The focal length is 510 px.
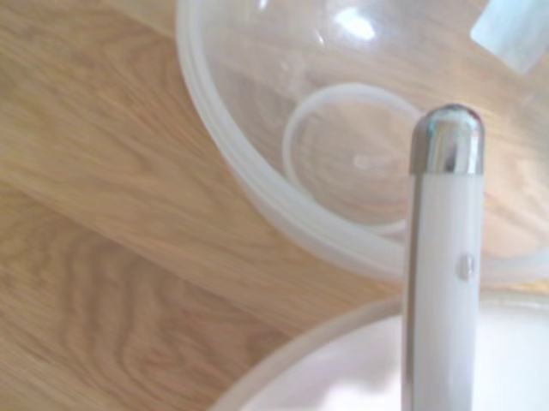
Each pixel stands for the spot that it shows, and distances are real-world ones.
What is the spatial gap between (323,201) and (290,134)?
0.131ft

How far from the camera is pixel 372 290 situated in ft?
0.778

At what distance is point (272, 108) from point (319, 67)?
0.128 feet

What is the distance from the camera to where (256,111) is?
10.41 inches

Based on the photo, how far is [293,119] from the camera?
10.48 inches

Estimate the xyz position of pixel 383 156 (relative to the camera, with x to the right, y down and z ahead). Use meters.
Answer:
(0.053, -0.027, 0.266)

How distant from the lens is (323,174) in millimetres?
256

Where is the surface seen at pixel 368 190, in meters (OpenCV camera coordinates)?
(0.043, -0.009, 0.256)

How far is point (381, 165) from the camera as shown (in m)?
0.263

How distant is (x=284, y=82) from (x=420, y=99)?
0.249 ft

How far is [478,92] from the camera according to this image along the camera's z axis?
0.292 m

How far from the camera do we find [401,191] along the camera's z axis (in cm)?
25.9

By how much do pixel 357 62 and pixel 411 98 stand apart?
36mm

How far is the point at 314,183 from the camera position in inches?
9.98
